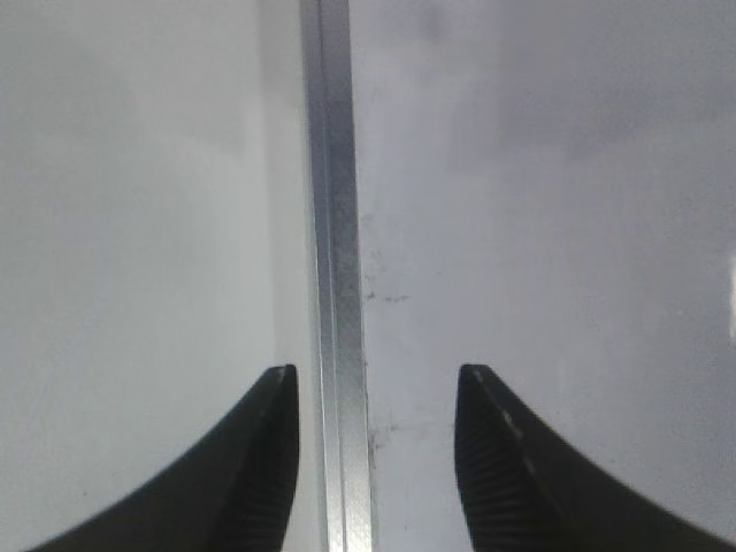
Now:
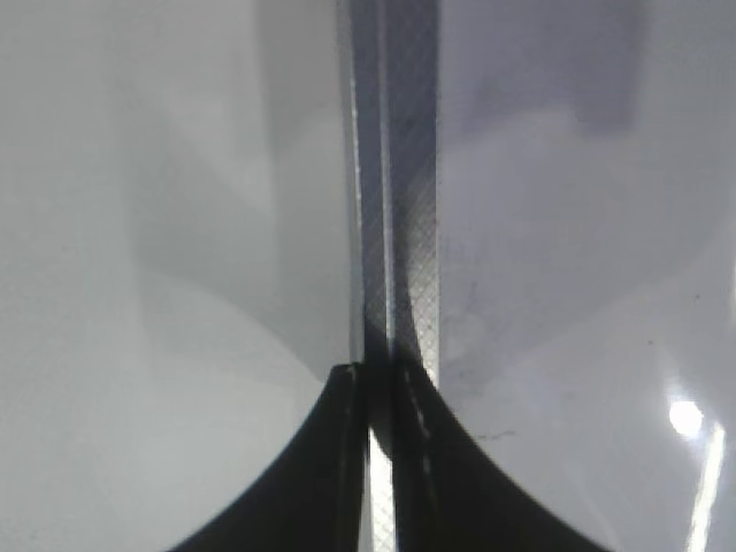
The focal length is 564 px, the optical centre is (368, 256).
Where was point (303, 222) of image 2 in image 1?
[281, 150]
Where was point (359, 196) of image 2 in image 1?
[311, 134]
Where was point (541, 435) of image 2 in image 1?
[420, 290]
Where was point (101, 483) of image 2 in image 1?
[151, 304]
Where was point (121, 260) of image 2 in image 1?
[182, 163]
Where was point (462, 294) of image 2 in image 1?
[368, 193]
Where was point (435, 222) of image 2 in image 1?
[351, 150]
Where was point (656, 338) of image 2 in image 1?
[484, 231]
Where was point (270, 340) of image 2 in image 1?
[259, 219]
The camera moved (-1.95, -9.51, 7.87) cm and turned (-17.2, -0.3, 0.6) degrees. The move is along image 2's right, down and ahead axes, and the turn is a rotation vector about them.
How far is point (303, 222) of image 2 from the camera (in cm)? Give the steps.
Same point in image 1: (281, 150)
Lens distortion: small
With the camera's turn undone = (281, 150) rotated by (17.2, 0.3, -0.6) degrees = (272, -41)
Shift in y = -41 - 222 = -263 px
Pixels from centre = -41 - 256 = -297 px
Depth = (focal length × move down - pixels from centre × move ahead) / shift = (564 × (-9.51) - (-297) × 7.87) / (-263) = (-5363.64 - (-2337.39)) / (-263) = -3026.25 / (-263) = 11.5 cm
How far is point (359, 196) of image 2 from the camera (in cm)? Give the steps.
Same point in image 1: (311, 134)
Lens distortion: small
With the camera's turn undone = (311, 134) rotated by (17.2, 0.3, -0.6) degrees = (305, -61)
Shift in y = -61 - 196 = -257 px
Pixels from centre = -61 - 256 = -317 px
Depth = (focal length × move down - pixels from centre × move ahead) / shift = (564 × (-9.51) - (-317) × 7.87) / (-257) = (-5363.64 - (-2494.79)) / (-257) = -2868.85 / (-257) = 11.2 cm
